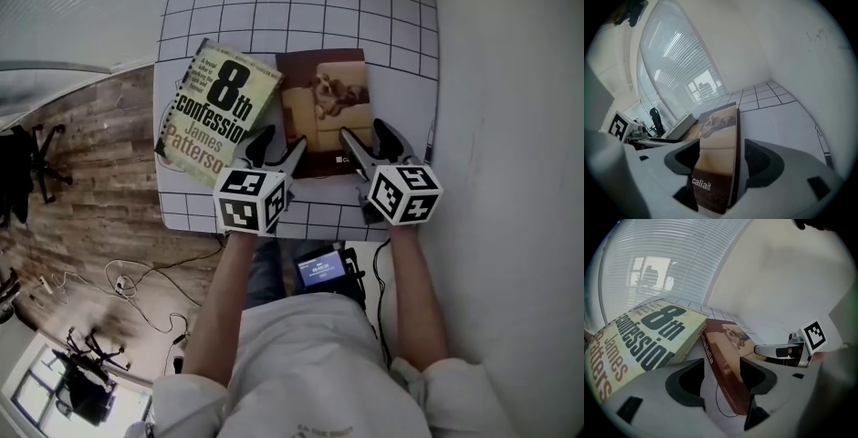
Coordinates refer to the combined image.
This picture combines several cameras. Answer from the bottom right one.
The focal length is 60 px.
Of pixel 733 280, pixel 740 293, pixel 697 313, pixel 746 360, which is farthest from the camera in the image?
pixel 740 293

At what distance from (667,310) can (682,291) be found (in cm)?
31.7

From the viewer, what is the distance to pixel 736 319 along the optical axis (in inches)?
17.86

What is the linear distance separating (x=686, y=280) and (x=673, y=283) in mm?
78

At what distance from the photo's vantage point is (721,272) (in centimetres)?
31.0

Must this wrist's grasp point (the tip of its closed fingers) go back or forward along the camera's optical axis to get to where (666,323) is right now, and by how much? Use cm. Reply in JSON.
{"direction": "back", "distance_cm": 2.4}

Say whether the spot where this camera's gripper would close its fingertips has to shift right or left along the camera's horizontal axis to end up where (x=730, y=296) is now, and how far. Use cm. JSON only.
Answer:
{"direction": "right", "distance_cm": 5.4}

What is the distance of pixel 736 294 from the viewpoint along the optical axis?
0.423 metres

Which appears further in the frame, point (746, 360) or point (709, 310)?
point (709, 310)

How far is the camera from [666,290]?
0.288 metres

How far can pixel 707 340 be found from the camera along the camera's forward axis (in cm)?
12.3

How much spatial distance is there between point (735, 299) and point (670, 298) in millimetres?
426

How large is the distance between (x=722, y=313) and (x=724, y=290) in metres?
0.150

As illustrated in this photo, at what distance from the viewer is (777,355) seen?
0.097 metres

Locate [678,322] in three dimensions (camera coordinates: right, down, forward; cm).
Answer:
(-7.9, -1.1, 10.3)

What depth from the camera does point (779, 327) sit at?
0.846 ft

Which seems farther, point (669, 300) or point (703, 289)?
point (703, 289)

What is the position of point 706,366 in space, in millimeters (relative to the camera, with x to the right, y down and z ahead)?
(-31, 75, 114)

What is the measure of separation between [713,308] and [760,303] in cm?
32.0

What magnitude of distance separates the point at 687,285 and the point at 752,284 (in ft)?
1.482

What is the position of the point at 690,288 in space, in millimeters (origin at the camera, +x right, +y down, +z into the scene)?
(-192, -246, 337)

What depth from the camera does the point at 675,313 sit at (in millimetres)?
111

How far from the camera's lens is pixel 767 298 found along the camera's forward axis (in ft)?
1.065

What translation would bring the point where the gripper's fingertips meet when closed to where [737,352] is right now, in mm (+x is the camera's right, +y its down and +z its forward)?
(22, -7, 6)

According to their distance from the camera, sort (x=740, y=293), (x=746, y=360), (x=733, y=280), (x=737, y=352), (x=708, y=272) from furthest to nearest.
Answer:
(x=740, y=293) → (x=733, y=280) → (x=708, y=272) → (x=737, y=352) → (x=746, y=360)

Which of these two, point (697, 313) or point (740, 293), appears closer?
point (697, 313)

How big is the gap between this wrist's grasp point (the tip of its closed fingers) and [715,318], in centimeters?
23.3
